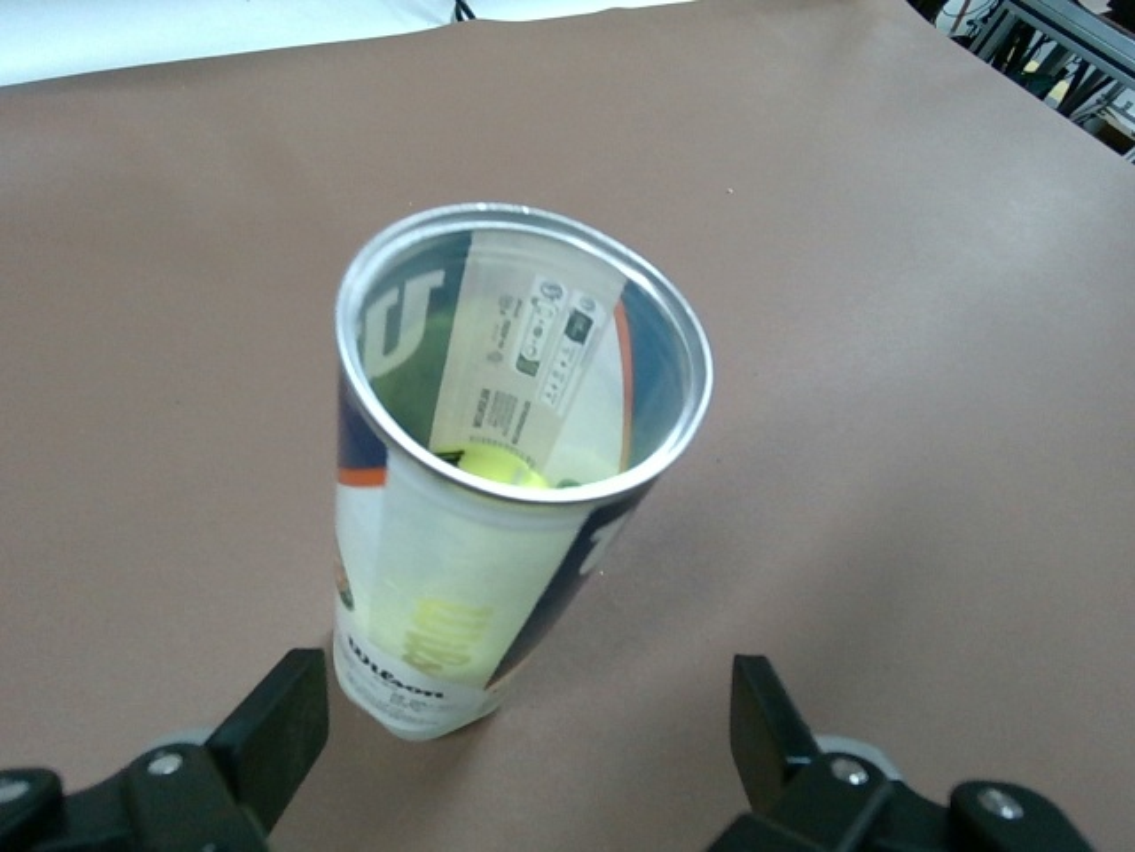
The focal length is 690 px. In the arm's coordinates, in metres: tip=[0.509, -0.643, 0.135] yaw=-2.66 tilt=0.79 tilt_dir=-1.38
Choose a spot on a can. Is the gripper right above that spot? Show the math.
Can: at (525, 368)
Where the gripper would land: (453, 796)
Gap right in the image ~ -0.010 m (as if seen from straight overhead; perspective puts the point's pixel right of the landing spot)
Gap up in the image ~ 0.075 m
Image right, in the arm's axes = (cos(yaw), sin(yaw)) = (cos(-2.66), sin(-2.66)) = (-0.886, -0.463)
Image up, in the arm's axes = (-sin(yaw), cos(yaw)) = (0.463, -0.886)
Move = gap right * image right + gap up * image up = -0.010 * (-0.886, -0.463) + 0.075 * (0.463, -0.886) = (0.044, -0.062) m
Goal = tip + move = (0.509, -0.643) + (0.044, -0.062) = (0.553, -0.705) m
Distance to move = sqrt(0.044**2 + (-0.062)**2) = 0.076 m
Lined up (within 0.02 m)? 0.076 >= 0.02, so no
